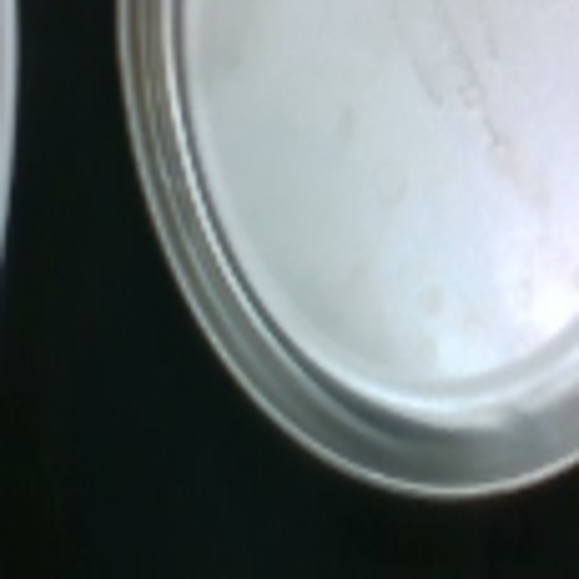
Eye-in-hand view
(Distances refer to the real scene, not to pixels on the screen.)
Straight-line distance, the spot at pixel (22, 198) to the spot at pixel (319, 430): 86 millimetres.
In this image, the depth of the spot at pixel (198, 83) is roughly 320 millimetres.
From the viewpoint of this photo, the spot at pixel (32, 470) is 313 millimetres away.
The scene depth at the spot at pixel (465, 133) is 323 millimetres.
